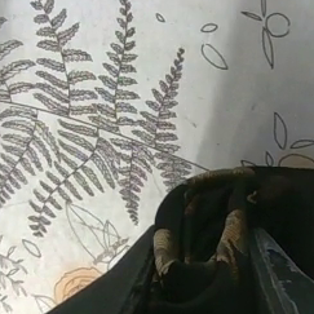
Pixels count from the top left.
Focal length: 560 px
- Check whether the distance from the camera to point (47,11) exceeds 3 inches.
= Yes.
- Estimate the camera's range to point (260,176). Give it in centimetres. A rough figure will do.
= 15
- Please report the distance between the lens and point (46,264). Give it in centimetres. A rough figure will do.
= 21
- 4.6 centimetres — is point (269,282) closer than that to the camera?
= No.
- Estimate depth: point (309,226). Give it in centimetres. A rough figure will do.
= 14
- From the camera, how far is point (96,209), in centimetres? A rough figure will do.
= 20
